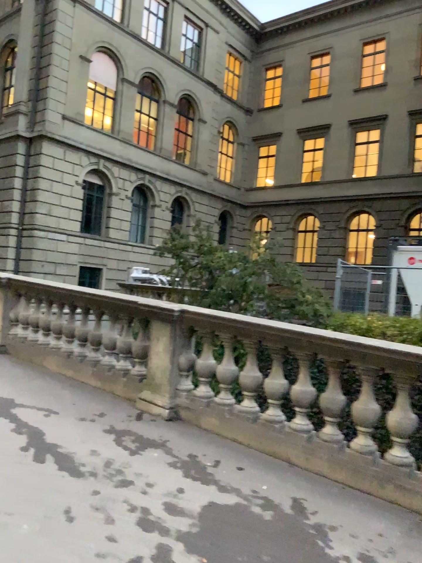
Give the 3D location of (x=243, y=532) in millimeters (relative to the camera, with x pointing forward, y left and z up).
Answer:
(2668, -192, -1462)

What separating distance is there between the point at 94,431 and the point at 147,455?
606 millimetres

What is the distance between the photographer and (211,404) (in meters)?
4.19

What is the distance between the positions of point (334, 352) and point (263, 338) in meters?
0.63

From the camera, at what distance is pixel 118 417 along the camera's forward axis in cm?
423

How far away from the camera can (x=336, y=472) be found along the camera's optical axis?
340cm

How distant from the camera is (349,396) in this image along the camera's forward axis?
3467mm

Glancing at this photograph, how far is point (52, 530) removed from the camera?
2.50m

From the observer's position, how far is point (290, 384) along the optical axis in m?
3.77

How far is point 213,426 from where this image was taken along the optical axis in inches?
162

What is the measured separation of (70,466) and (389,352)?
7.65ft

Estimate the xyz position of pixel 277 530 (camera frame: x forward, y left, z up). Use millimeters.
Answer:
(2717, -387, -1476)

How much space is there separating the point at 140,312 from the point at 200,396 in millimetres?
1095

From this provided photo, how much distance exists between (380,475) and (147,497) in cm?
160

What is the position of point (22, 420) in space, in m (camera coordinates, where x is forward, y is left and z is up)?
(3.98, 1.60, -1.23)

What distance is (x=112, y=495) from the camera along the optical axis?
2916 mm

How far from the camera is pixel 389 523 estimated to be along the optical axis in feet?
9.49
